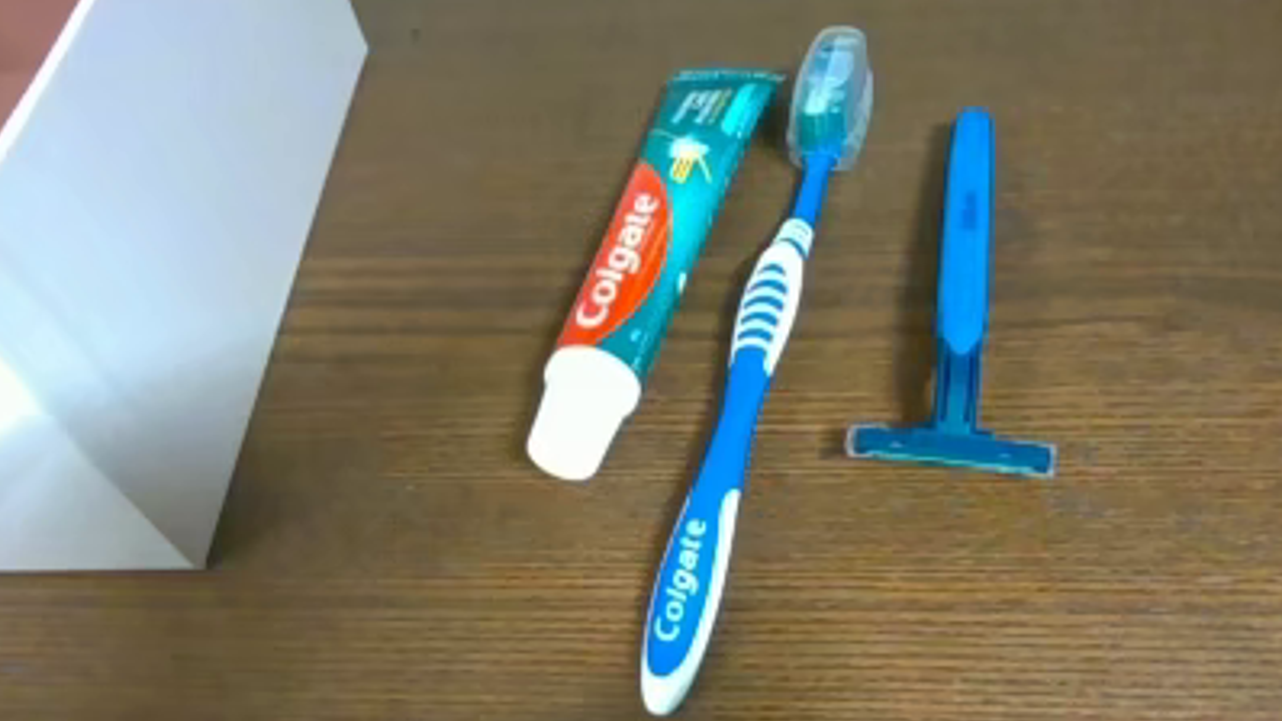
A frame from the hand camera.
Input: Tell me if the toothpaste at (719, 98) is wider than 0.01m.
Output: Yep
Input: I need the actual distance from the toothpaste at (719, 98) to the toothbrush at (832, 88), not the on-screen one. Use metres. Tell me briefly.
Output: Approximately 0.033m.
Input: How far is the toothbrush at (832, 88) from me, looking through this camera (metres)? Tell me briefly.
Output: Approximately 0.270m.
